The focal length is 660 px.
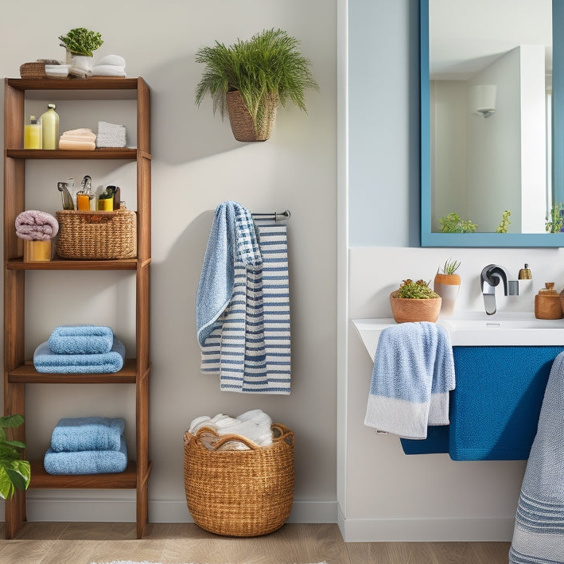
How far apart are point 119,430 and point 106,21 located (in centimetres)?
167

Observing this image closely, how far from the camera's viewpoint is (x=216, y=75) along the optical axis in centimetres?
259

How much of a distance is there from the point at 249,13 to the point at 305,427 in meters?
1.75

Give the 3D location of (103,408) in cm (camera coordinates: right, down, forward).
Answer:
(-76, 54, 278)

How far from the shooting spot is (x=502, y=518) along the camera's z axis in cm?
259

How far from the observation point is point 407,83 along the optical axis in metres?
2.58

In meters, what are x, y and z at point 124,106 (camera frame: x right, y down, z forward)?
(-0.65, -0.73, 2.72)

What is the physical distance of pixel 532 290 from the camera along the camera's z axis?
2595 mm

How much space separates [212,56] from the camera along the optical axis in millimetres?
2610

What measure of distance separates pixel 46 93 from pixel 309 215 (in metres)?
1.17

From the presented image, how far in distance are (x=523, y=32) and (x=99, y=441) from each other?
234cm

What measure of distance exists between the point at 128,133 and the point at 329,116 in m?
0.84

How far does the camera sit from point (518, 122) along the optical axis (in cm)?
264

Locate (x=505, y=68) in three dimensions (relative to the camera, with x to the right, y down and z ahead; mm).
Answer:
(892, -851, 2623)

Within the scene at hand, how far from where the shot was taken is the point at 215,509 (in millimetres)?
2542

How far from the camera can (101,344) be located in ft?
8.30

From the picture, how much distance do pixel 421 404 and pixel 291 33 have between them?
5.28ft

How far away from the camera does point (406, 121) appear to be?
8.48ft
